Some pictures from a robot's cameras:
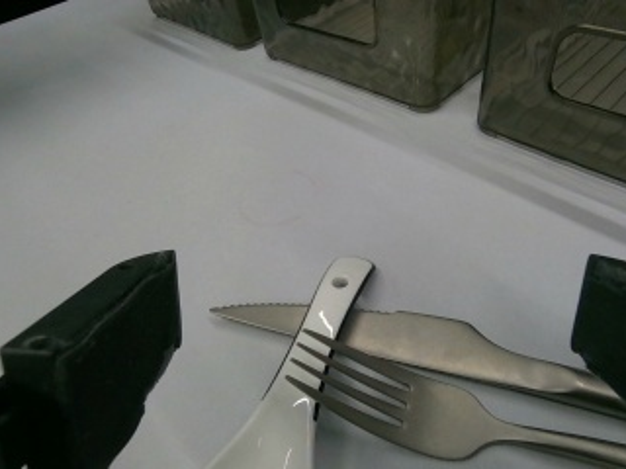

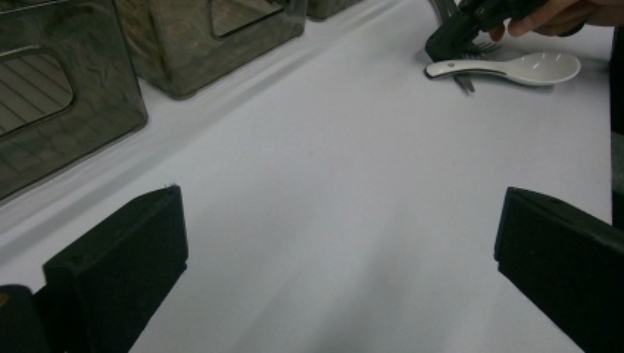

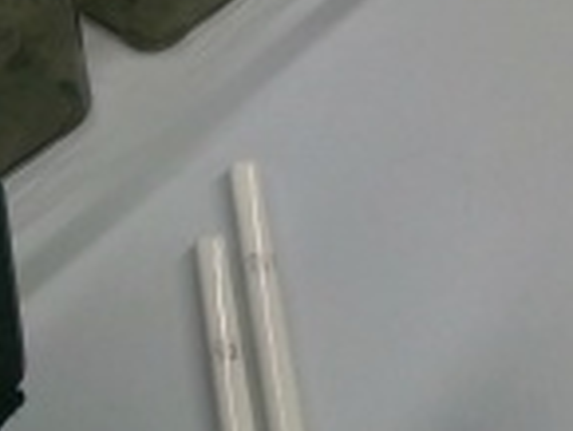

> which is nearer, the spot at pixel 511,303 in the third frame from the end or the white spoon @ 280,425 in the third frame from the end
the white spoon @ 280,425 in the third frame from the end
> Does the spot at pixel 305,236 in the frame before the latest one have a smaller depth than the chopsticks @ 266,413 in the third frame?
yes
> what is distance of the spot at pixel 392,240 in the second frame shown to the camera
about 16.7 cm
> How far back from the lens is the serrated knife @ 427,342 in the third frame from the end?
about 14.5 cm
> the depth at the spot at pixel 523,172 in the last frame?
about 23.2 cm
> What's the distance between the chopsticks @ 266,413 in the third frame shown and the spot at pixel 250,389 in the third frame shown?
about 0.8 cm
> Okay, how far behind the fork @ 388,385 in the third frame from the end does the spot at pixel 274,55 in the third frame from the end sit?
about 17.5 cm
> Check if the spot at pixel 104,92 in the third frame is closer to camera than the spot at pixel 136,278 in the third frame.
no
